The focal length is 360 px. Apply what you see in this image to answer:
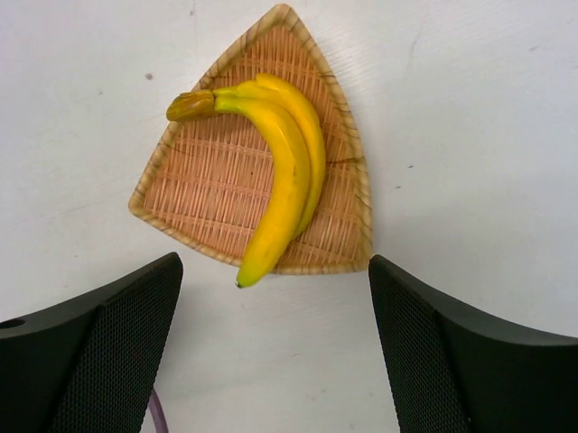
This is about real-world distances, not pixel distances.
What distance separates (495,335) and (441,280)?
303mm

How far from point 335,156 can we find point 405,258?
12.4cm

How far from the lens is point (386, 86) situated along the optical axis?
320mm

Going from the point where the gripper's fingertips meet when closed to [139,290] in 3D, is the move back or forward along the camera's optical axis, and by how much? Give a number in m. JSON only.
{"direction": "back", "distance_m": 0.042}

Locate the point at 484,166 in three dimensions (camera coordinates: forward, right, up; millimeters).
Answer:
(322, 179, 51)

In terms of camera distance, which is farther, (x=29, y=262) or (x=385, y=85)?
(x=29, y=262)

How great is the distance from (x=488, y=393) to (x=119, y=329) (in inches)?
3.47

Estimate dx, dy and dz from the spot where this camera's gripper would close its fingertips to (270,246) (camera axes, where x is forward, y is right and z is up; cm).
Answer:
(13.1, -0.9, -0.3)

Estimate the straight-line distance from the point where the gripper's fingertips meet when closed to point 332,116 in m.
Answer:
0.192

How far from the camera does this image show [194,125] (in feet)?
1.062

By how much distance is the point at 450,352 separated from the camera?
75mm

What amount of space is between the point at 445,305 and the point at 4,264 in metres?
0.495

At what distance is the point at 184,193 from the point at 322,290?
0.556 ft

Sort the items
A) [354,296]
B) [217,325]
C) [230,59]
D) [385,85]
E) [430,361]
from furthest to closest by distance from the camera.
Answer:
[217,325], [354,296], [385,85], [230,59], [430,361]

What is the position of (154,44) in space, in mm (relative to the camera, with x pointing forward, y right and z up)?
(340, -130, 172)

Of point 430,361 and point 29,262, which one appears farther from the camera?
point 29,262

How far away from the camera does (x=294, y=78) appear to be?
0.298 m

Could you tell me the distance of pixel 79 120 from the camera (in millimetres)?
365

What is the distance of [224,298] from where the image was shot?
1.256 feet

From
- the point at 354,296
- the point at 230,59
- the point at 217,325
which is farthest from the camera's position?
the point at 217,325

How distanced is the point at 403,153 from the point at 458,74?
0.082 m

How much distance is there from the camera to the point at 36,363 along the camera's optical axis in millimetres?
64

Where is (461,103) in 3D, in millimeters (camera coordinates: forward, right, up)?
(315, 155, 107)

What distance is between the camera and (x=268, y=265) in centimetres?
28.7

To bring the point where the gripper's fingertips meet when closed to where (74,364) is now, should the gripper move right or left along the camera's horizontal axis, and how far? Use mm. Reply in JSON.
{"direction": "left", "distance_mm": 40}

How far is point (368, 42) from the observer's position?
315mm
